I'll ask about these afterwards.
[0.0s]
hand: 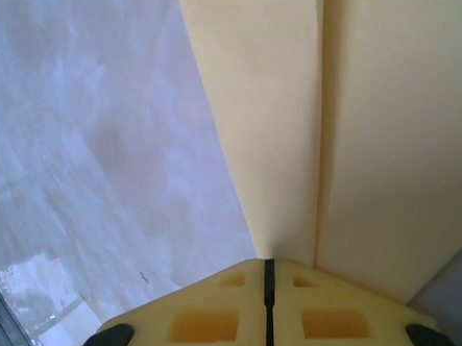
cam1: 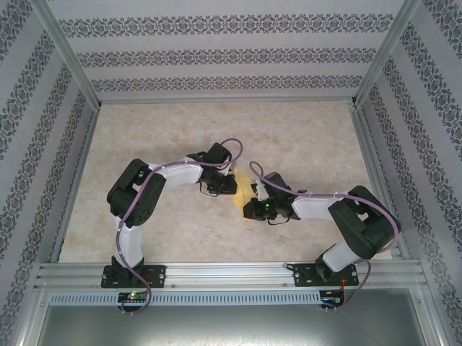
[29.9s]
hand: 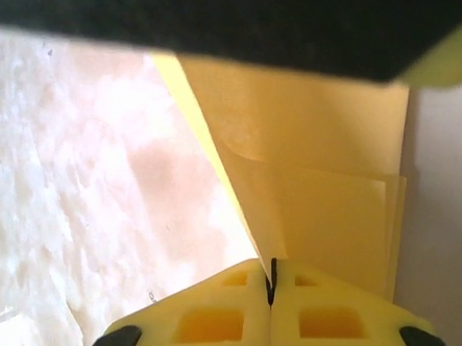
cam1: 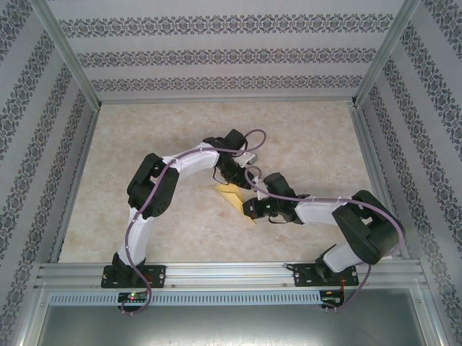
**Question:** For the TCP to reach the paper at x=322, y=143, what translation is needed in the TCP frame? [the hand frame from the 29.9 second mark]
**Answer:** It needs 0.013 m right, 0.024 m up and 0.022 m forward.

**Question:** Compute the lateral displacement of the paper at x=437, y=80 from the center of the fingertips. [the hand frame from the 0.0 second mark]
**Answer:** Just about 0.025 m right.

